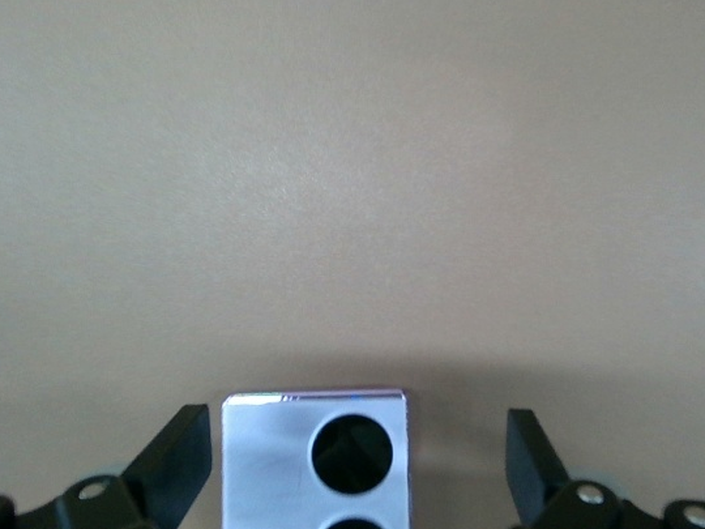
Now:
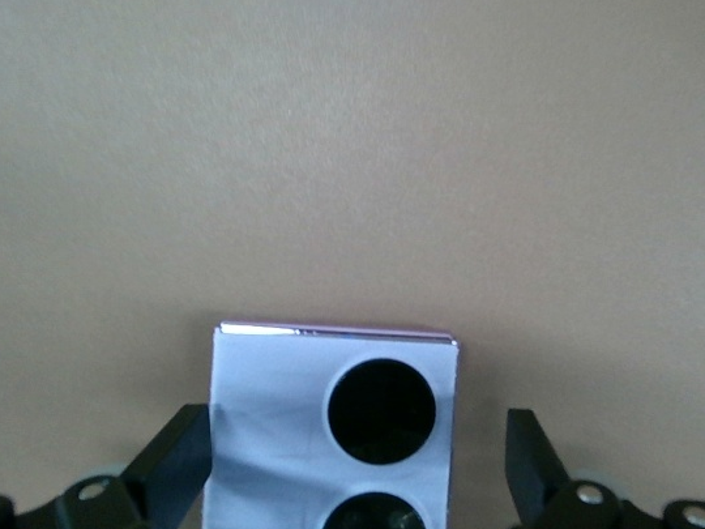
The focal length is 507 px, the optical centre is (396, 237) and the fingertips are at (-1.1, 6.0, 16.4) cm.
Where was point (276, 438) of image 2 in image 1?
[273, 481]
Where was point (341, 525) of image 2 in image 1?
out of view
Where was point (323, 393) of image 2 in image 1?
[307, 443]
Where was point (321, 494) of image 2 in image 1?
[311, 522]
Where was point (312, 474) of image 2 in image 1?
[303, 507]
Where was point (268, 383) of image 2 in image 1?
[265, 439]
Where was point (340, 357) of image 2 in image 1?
[318, 415]
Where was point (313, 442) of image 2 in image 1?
[302, 482]
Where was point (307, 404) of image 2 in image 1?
[296, 452]
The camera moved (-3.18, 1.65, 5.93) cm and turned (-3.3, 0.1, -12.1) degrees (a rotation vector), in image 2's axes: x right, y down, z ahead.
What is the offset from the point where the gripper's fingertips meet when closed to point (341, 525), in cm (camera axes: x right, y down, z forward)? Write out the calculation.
In image 1: out of view, so can't triangulate
Depth by eye ≈ 15.2 cm
Right of the camera = (x - centre x) · depth / focal length = (341 - 396) · 15.2 / 507 = -1.6 cm
Down from the camera = (y - centre y) · depth / focal length = (525 - 237) · 15.2 / 507 = 8.6 cm
Offset = (right, down, depth) - fingertips = (-1.6, 8.6, 15.2) - (-1.1, 6.0, 16.4) = (-0.5, 2.6, -1.2) cm
Would the fingertips close on that exact spot? no
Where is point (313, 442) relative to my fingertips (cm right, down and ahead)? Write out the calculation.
In image 1: (302, 482)
Lens distortion: small
Corrected for the turn = (302, 482) rotated by (3.3, -0.1, 12.1) degrees = (258, 423)
Disparity in x = 258 - 313 = -55 px
Pixels from centre = 258 - 396 = -138 px
Depth = (focal length · move right - pixels from centre · move ahead) / disparity = (507 · (-3.18) - (-138) · 5.93) / (-55) = (-1612.26 - (-818.34)) / (-55) = -793.92 / (-55) = 14.4 cm
Right of the camera = (x - centre x) · depth / focal length = (313 - 396) · 14.4 / 507 = -2.4 cm
Down from the camera = (y - centre y) · depth / focal length = (442 - 237) · 14.4 / 507 = 5.8 cm
Offset = (right, down, depth) - fingertips = (-2.4, 5.8, 14.4) - (-1.1, 6.0, 16.4) = (-1.3, -0.2, -2.0) cm
Would the fingertips close on that exact spot? yes
